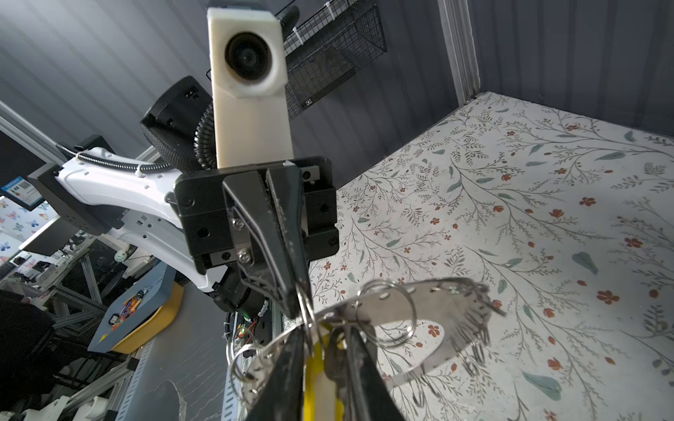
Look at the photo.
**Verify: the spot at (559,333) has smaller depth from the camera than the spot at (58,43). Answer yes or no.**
Yes

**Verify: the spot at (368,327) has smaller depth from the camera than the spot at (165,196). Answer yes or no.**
Yes

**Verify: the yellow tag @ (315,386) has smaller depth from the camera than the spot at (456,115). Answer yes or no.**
Yes

